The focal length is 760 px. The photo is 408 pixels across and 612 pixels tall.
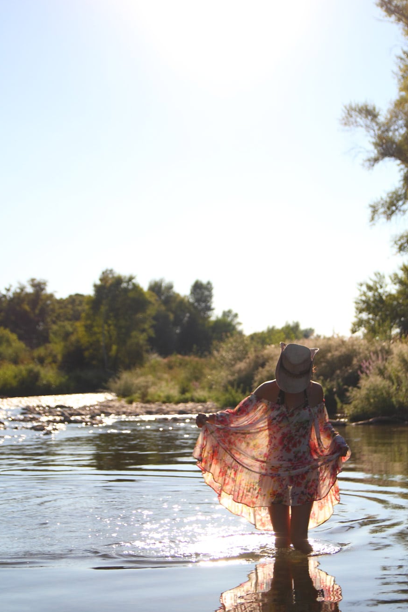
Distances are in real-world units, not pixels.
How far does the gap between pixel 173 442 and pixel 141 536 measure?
9273mm

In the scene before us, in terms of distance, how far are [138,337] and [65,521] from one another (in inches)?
1802

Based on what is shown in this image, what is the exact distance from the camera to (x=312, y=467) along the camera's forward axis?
6.34 meters

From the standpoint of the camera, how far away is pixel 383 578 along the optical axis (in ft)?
17.5

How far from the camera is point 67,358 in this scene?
172 feet

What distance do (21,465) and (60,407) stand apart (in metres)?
16.1

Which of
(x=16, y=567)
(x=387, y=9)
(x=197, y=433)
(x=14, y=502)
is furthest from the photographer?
(x=387, y=9)

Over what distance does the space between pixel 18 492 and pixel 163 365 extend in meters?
33.3

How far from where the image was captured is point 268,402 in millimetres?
6413

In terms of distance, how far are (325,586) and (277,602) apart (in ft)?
1.59

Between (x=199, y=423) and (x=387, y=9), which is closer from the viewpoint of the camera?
(x=199, y=423)

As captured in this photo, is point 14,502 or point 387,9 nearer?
point 14,502

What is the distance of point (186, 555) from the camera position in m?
6.34

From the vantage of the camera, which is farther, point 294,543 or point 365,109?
point 365,109

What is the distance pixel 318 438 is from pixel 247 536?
50.5 inches

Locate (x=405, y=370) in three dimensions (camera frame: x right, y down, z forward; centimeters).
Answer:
(577, 183, 2152)

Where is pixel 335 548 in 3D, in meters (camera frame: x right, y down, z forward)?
(1.12, 2.07, 6.43)

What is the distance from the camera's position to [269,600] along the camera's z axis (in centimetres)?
486

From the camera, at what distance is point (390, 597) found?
15.9ft

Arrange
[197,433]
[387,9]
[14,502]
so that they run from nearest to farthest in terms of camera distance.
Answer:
[14,502] → [197,433] → [387,9]

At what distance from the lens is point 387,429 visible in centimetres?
1845

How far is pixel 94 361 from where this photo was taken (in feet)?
170

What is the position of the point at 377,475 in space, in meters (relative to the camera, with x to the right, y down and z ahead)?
(2.49, 2.44, 10.82)
